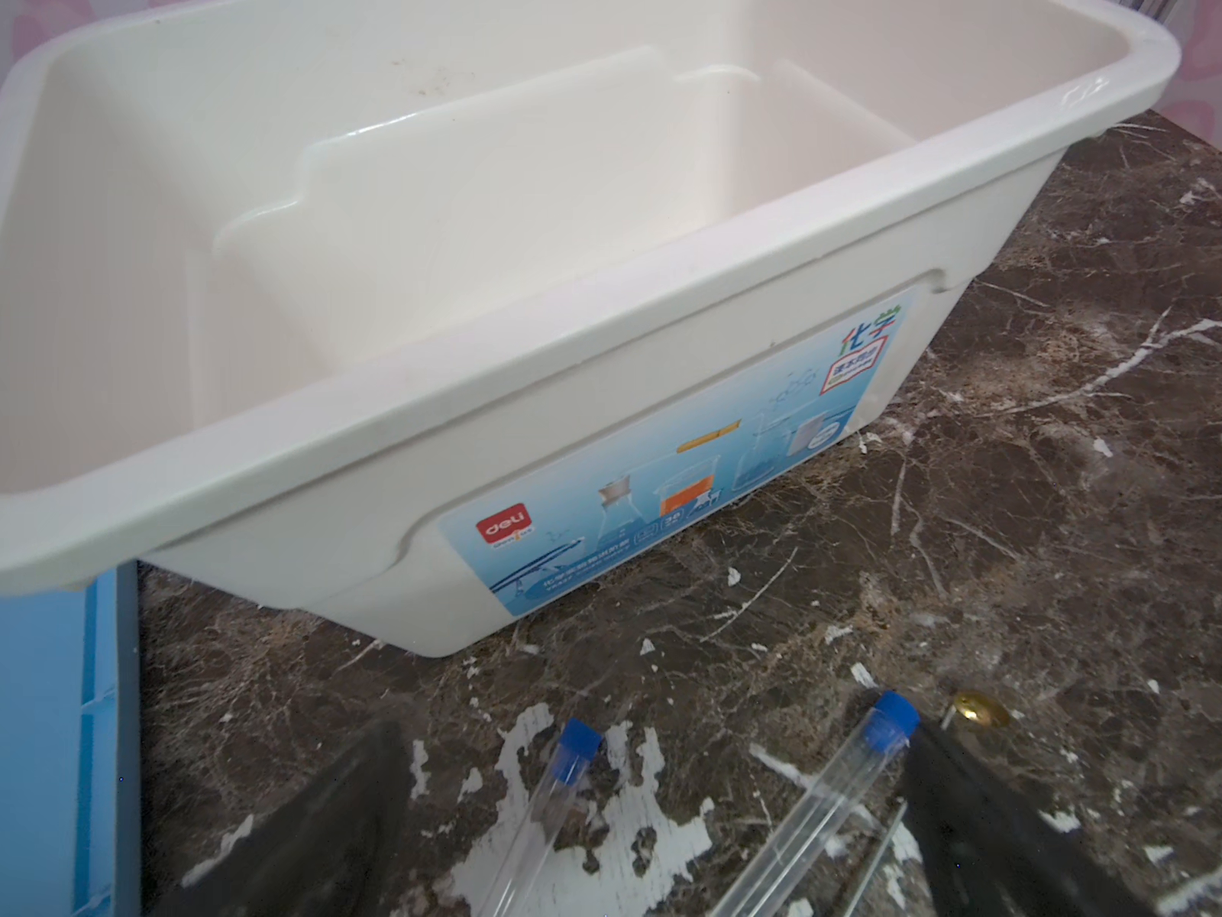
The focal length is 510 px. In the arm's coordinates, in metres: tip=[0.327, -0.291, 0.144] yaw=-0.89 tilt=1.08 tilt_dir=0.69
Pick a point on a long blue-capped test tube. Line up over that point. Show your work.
Long blue-capped test tube: at (550, 804)
Where the gripper would land: (653, 805)
Offset right in the image ≈ -0.041 m
Offset up in the image ≈ 0.001 m
Image right, in the arm's axes = (cos(yaw), sin(yaw)) = (cos(-0.89), sin(-0.89)) = (0.629, -0.777)
Image up, in the arm's axes = (-sin(yaw), cos(yaw)) = (0.777, 0.629)
Move = offset right × image right + offset up × image up = -0.041 × (0.629, -0.777) + 0.001 × (0.777, 0.629) = (-0.025, 0.032) m
Goal = tip + move = (0.327, -0.291) + (-0.025, 0.032) = (0.302, -0.259) m
Length of the move = √((-0.025)² + 0.032²) = 0.041 m
Lined up before the move (within 0.02 m)? 0.041 ≥ 0.02, so no
